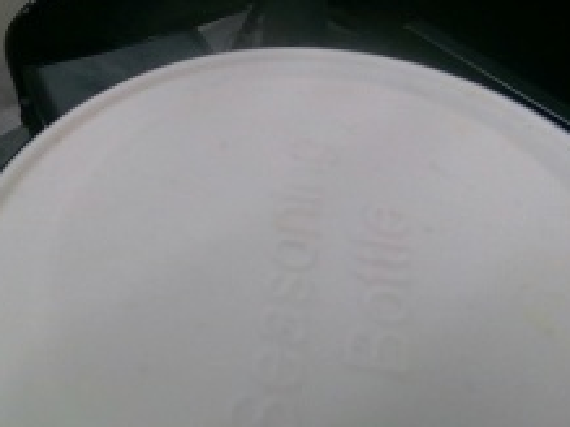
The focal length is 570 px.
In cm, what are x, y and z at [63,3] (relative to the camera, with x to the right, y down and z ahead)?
(-28.8, -27.3, 71.1)

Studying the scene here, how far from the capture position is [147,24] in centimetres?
87.0

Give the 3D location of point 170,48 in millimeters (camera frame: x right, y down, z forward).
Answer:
(-251, -358, 1219)

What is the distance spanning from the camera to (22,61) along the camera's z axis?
764 millimetres

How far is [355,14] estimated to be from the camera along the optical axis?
4.706ft

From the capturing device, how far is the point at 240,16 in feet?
4.017

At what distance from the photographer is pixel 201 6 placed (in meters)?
0.917

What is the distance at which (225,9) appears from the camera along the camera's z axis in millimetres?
971

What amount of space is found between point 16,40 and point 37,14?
4.9 centimetres

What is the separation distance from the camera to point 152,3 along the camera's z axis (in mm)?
832

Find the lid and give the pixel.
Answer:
[339, 318]

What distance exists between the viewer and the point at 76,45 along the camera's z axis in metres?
0.812
